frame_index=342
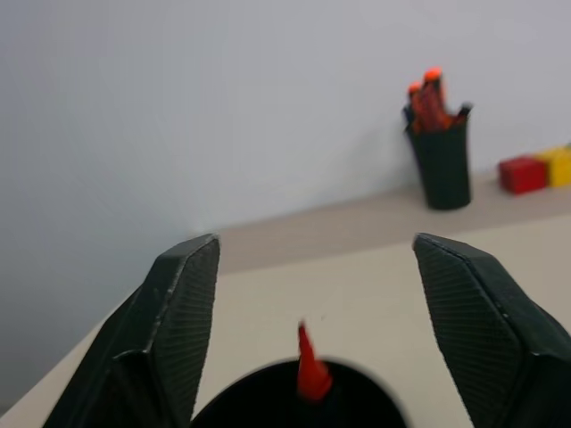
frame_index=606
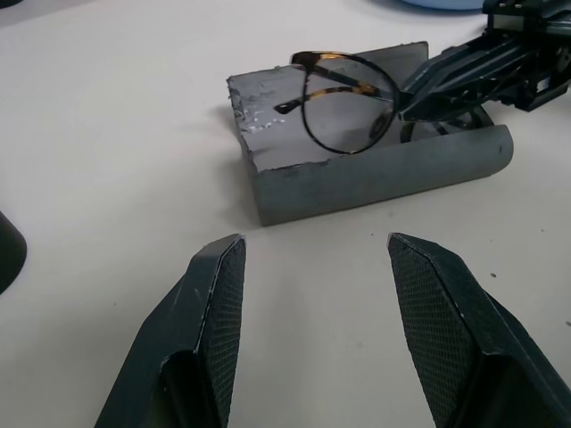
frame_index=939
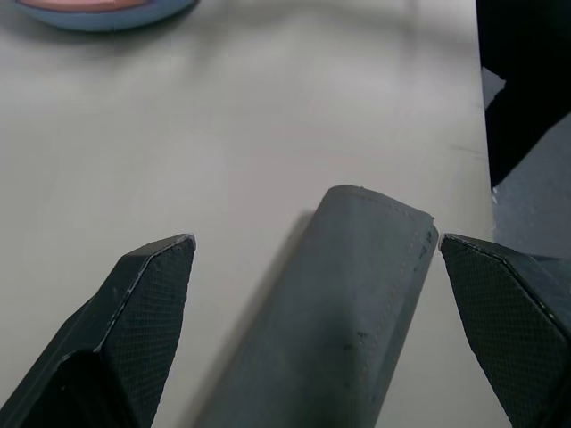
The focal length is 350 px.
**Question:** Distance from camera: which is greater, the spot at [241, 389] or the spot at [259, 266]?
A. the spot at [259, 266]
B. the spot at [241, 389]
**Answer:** A.

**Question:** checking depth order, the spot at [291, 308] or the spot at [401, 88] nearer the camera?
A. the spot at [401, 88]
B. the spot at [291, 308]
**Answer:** B.

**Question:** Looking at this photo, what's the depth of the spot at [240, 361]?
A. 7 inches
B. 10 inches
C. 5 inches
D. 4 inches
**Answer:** C.

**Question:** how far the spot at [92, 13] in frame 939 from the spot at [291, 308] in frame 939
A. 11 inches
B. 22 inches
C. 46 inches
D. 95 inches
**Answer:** A.

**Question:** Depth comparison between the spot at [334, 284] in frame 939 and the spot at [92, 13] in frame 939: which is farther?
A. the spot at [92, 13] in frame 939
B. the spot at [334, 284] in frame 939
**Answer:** A.

